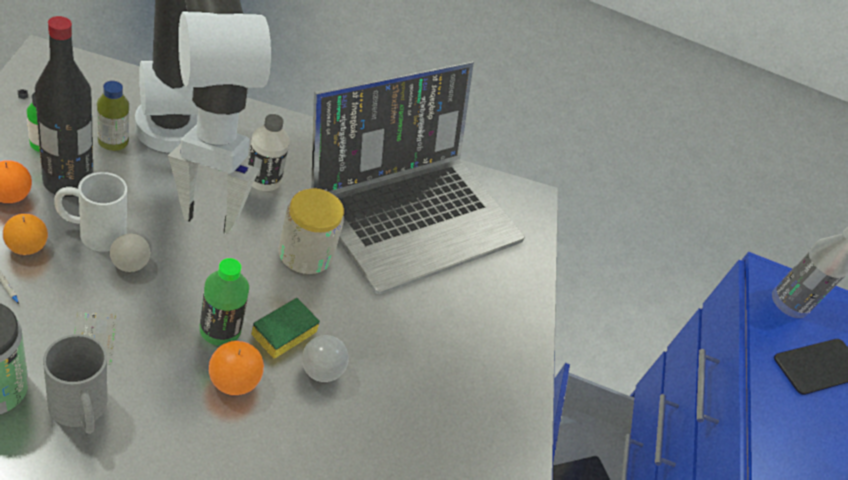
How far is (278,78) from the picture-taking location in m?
2.722

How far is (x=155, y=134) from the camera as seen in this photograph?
143.4cm

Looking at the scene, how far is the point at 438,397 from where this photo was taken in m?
1.276

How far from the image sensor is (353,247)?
1.414 m

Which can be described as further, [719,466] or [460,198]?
[460,198]

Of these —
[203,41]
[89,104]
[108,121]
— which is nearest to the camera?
[203,41]

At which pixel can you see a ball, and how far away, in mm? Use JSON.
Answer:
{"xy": [325, 358], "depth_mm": 1197}

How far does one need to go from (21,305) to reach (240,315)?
1.000 feet

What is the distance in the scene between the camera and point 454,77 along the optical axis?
1.515 m

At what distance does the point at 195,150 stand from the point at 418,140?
0.534 metres

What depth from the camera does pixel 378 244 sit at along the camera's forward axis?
1433mm

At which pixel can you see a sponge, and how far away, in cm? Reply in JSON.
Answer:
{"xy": [285, 327], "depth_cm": 125.2}

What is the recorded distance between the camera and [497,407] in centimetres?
129.2

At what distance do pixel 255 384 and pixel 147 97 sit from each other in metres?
0.520

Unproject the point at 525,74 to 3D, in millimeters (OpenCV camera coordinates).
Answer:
(369, -601, 3104)

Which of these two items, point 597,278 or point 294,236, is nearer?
point 294,236

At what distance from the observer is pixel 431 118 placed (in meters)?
1.533

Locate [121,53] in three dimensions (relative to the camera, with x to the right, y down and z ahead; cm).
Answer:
(-92.2, -56.8, 260.4)

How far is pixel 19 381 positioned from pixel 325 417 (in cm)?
39.8
